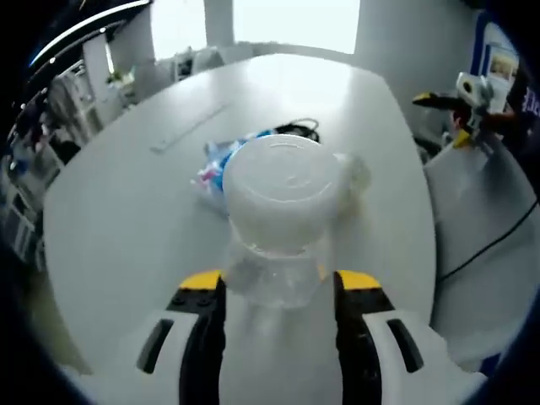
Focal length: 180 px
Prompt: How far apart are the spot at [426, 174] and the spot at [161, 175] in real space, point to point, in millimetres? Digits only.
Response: 582

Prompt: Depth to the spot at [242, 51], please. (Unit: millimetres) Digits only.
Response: 1236

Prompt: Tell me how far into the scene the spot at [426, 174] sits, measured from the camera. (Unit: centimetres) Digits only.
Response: 32.0

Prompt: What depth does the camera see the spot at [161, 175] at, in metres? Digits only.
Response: 0.288

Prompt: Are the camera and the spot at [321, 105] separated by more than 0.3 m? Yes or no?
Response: Yes

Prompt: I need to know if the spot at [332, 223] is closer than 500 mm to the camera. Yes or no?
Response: Yes

